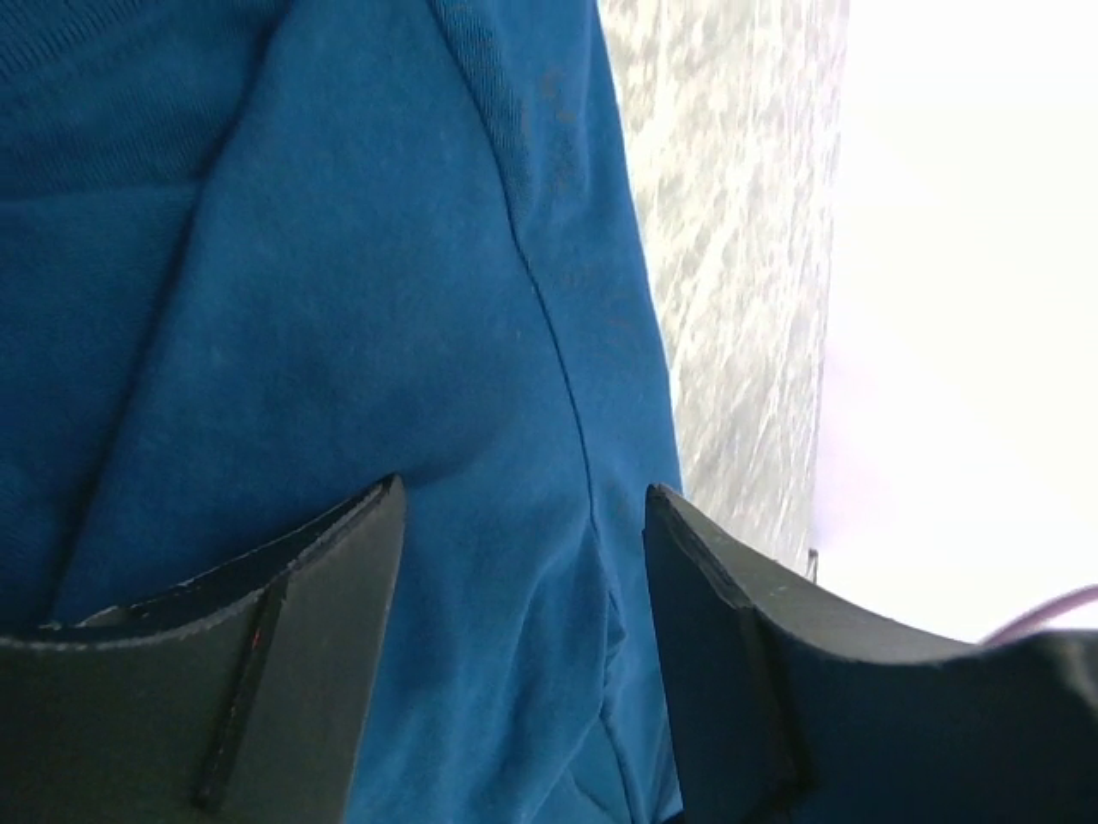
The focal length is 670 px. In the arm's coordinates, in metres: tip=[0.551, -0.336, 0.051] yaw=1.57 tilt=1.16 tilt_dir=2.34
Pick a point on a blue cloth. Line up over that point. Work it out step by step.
Blue cloth: pixel (343, 258)
Where the gripper would land: (452, 482)
Error right in the picture ≈ -0.032 m
Error up in the picture ≈ 0.050 m
Picture right, in the arm's axes = (cos(yaw), sin(yaw)) = (cos(1.57), sin(1.57)) = (0.001, 1.000)
Picture up, in the arm's axes = (-sin(yaw), cos(yaw)) = (-1.000, 0.001)
Move = error right × picture right + error up × picture up = -0.032 × (0.001, 1.000) + 0.050 × (-1.000, 0.001) = (-0.050, -0.032) m
Goal = tip + move = (0.551, -0.336) + (-0.050, -0.032) = (0.501, -0.368) m
Length of the move = √((-0.050)² + (-0.032)²) = 0.059 m
Lined up already (within 0.02 m)? 0.059 ≥ 0.02, so no
